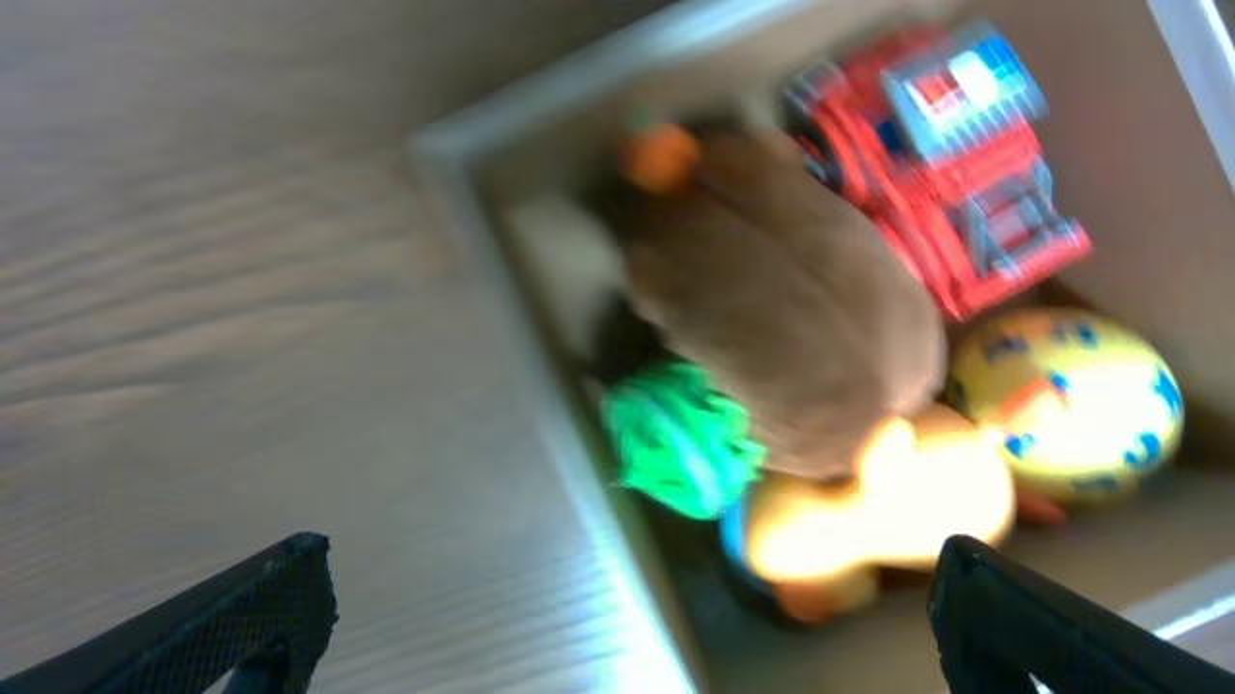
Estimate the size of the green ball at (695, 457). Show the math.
Actual size ~ 5.1 cm
Edges: (619, 385), (738, 498)
Size in the image = sqrt((738 - 619)**2 + (498 - 385)**2) = 164 px
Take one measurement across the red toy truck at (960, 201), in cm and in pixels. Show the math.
Actual size ~ 9.3 cm
Edges: (880, 41), (1008, 298)
Size in the image = sqrt((1008 - 880)**2 + (298 - 41)**2) = 287 px
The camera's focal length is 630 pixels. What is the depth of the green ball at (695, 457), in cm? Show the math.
Depth = focal length * actual size / size in the image = 630 * 5.1 / 164 = 19.6 cm
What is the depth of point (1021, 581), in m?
0.079
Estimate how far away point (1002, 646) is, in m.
0.081
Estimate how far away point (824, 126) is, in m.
0.211
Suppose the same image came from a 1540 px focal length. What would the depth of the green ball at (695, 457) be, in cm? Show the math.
Depth = focal length * actual size / size in the image = 1540 * 5.1 / 164 = 47.9 cm
